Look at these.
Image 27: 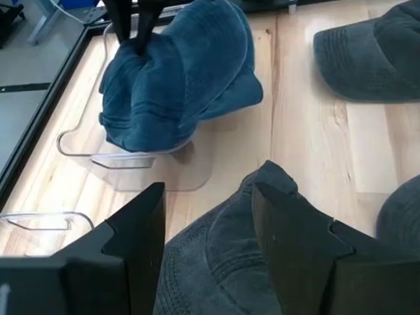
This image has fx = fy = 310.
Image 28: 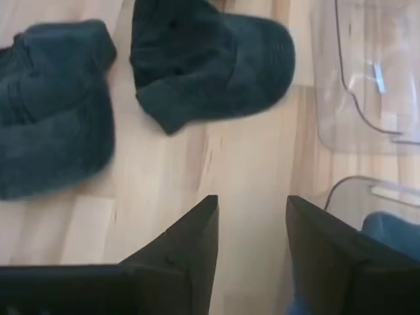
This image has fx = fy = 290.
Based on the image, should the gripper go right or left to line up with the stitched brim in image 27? right
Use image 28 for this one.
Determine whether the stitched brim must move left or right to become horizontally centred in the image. right
